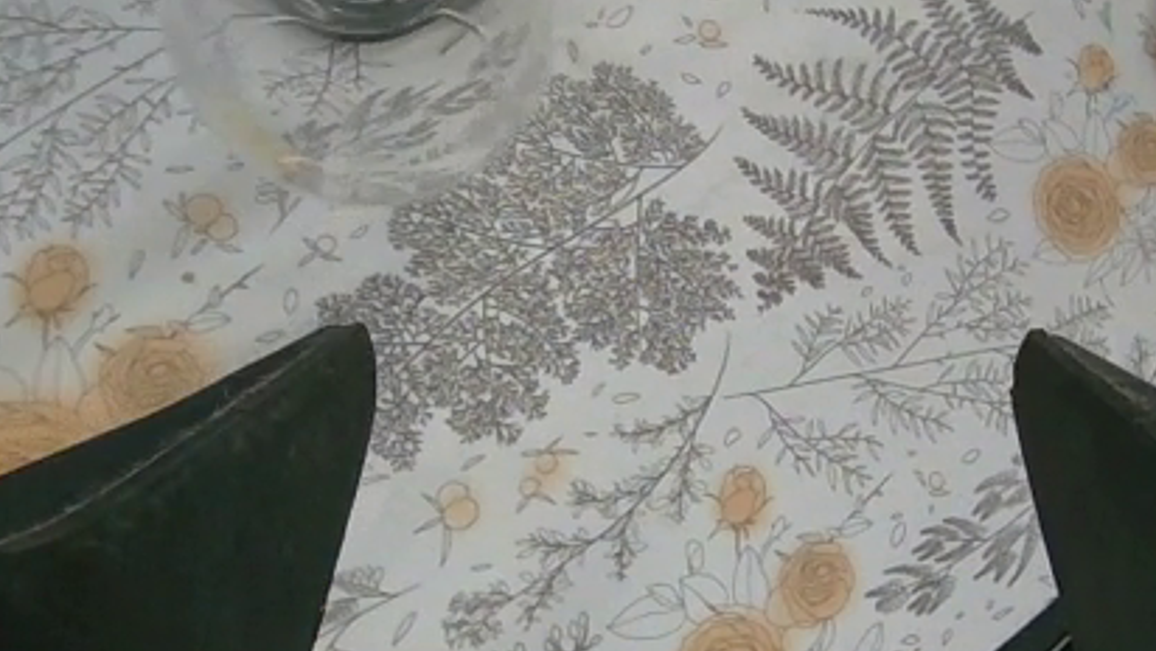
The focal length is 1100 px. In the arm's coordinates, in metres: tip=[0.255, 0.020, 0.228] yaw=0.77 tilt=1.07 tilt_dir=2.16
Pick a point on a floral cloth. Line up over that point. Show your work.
Floral cloth: at (691, 523)
Where the gripper would land: (500, 387)
Offset right in the image ≈ 0.064 m
Offset up in the image ≈ -0.043 m
Image right, in the arm's axes = (cos(yaw), sin(yaw)) = (cos(0.77), sin(0.77)) = (0.718, 0.696)
Image up, in the arm's axes = (-sin(yaw), cos(yaw)) = (-0.696, 0.718)
Move = offset right × image right + offset up × image up = 0.064 × (0.718, 0.696) + (-0.043) × (-0.696, 0.718) = (0.076, 0.014) m
Target = tip + move = (0.255, 0.020) + (0.076, 0.014) = (0.331, 0.034) m
Distance to move = √(0.076² + 0.014²) = 0.077 m
Already lined up (within 0.02 m)? 0.077 ≥ 0.02, so no
